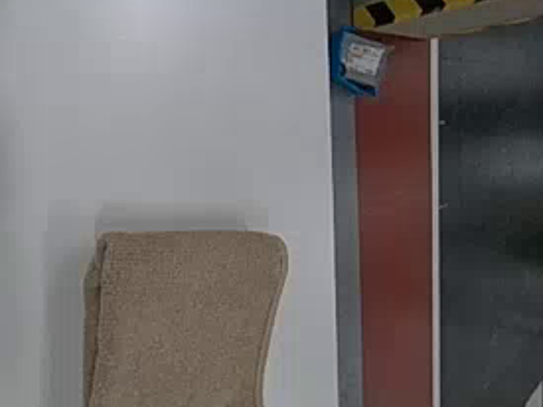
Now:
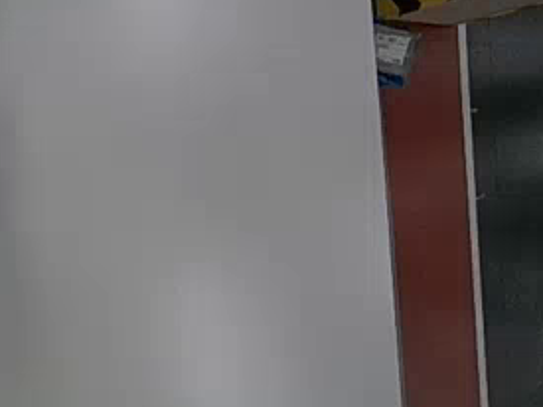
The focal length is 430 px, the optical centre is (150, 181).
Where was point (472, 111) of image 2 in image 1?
[440, 123]
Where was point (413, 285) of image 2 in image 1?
[375, 289]
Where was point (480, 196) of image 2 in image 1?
[443, 205]
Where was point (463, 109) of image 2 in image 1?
[431, 121]
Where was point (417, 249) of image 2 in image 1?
[381, 254]
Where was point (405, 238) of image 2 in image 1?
[370, 243]
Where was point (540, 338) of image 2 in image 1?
[491, 342]
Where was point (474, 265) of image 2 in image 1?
[434, 271]
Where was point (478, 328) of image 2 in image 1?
[435, 332]
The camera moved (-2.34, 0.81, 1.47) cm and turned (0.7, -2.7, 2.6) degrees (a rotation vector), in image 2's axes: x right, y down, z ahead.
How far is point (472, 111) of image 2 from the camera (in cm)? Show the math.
Same point in image 1: (440, 123)
Lens distortion: small
With the camera's turn undone = (440, 123) rotated by (-0.7, 2.7, -2.6) degrees = (467, 112)
Shift in x = 467 - 472 = -5 px, too small to triangulate
Depth ~ 253.5 cm
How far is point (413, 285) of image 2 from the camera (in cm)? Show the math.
Same point in image 1: (375, 289)
Lens distortion: small
With the camera's turn undone = (375, 289) rotated by (-0.7, 2.7, -2.6) degrees = (407, 286)
Shift in x = 407 - 413 = -6 px, too small to triangulate
Depth ~ 212.6 cm
